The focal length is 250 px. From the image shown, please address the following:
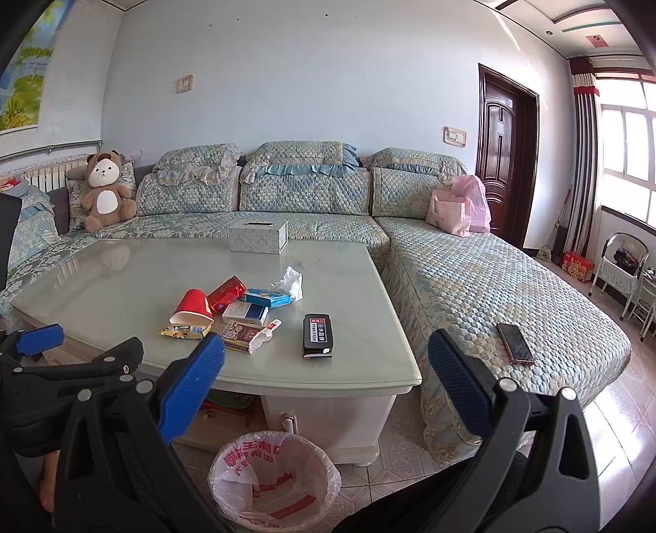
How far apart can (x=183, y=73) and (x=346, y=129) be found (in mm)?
1658

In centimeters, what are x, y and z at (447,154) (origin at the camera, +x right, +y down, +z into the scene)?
(106.0, -96.4, 192.4)

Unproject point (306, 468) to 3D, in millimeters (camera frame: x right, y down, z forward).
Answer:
(-55, 490, 454)

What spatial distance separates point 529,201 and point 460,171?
1.284 metres

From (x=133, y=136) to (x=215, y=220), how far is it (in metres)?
1.612

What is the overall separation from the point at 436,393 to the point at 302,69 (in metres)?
2.265

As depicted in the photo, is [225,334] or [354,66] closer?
[225,334]

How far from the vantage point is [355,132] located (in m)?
1.818

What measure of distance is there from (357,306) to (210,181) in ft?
5.036

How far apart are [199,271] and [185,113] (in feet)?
6.239

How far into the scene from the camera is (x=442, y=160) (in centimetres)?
170.1

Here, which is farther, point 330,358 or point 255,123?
point 255,123

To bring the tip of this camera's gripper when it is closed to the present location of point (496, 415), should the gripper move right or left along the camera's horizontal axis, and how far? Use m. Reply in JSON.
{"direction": "right", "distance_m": 0.056}

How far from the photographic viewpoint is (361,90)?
169.9cm

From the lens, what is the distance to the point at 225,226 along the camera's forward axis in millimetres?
1303

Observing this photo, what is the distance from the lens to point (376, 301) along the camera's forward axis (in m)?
0.576

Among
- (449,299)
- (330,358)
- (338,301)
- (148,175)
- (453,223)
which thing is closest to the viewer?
(330,358)

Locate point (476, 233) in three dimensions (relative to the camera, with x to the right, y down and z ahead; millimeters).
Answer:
(974, -191, 1455)

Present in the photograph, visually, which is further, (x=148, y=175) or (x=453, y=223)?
(x=148, y=175)

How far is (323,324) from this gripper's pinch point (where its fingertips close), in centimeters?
32.8

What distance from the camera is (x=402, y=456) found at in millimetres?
576

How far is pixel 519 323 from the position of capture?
560 millimetres

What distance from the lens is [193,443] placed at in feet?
1.621

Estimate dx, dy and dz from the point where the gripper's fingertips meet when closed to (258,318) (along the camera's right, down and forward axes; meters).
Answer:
(-0.136, 0.070, 0.332)

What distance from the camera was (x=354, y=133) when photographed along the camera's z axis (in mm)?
1820

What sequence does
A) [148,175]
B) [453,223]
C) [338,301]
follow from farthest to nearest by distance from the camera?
1. [148,175]
2. [453,223]
3. [338,301]

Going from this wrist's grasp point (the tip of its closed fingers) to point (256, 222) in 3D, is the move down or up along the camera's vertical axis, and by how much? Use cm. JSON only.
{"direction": "up", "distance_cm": 17.7}
